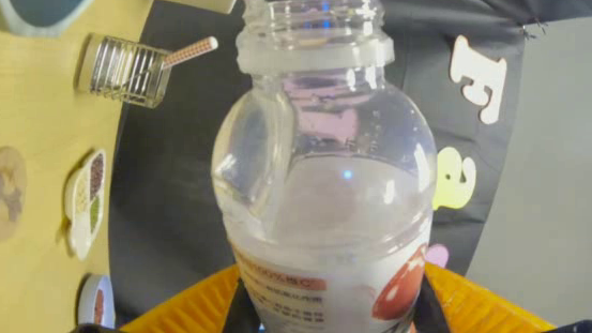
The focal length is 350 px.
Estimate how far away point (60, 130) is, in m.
0.267
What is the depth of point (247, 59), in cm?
8.5
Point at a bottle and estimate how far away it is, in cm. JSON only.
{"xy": [325, 196], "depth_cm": 8.0}
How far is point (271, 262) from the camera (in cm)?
8.4
